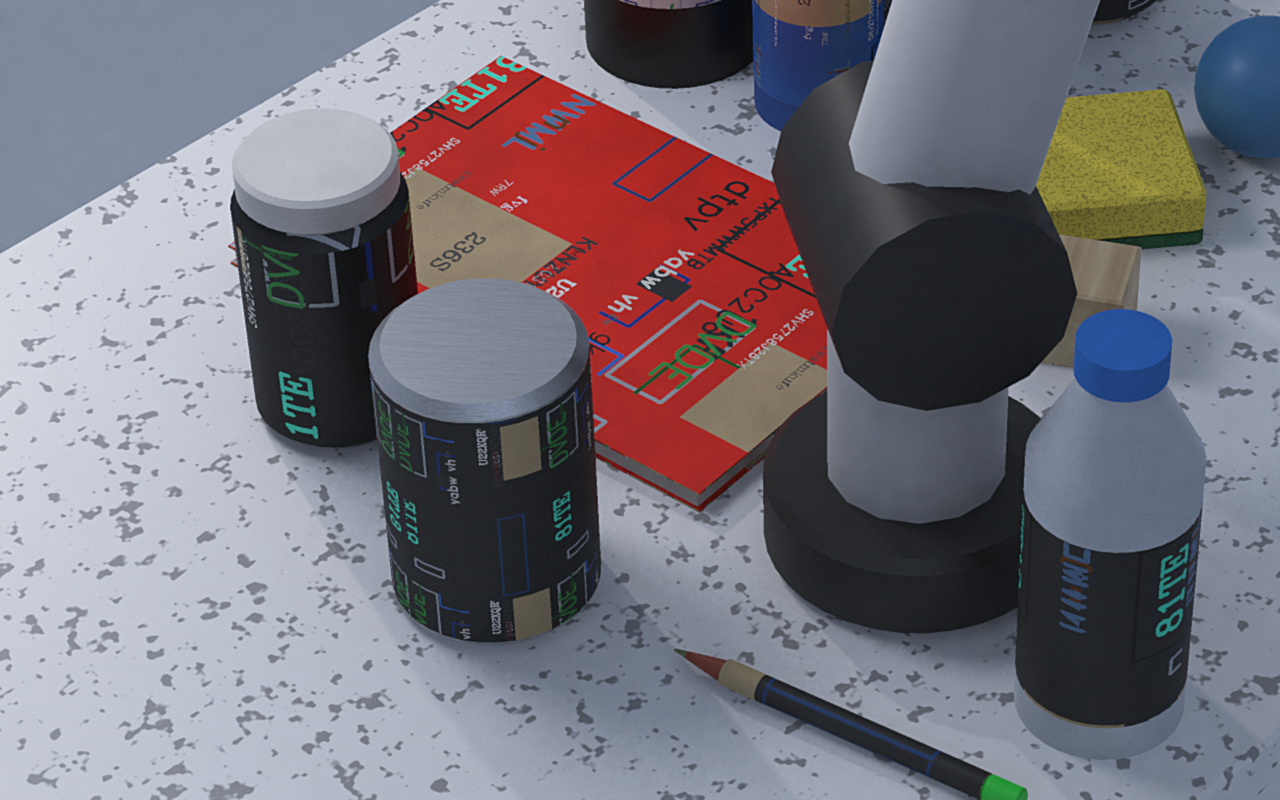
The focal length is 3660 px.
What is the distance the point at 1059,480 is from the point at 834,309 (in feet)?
0.299

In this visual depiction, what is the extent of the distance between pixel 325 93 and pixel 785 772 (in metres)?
0.433

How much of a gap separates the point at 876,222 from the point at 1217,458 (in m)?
0.227

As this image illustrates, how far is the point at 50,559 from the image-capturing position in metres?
1.308

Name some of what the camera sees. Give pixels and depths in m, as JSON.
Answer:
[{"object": "jar", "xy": [319, 267], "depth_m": 1.286}, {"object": "pen", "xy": [857, 729], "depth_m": 1.219}]

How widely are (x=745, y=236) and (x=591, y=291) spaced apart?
68 mm

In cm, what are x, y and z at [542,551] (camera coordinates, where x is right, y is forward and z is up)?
(-3.3, 124.0, -5.1)

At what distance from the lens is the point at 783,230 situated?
142.5 cm

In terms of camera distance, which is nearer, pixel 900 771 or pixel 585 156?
pixel 900 771

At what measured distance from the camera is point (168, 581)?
1.297 meters

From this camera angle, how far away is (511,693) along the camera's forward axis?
1.249 meters

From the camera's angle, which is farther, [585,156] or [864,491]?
[585,156]

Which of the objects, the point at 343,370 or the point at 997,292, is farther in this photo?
the point at 343,370

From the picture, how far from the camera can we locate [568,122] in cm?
148.4

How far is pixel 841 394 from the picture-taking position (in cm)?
123.9

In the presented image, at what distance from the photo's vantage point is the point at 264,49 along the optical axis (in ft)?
10.516

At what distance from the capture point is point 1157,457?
1143mm

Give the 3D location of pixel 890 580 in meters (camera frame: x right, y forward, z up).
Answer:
(0.085, 1.245, -0.061)
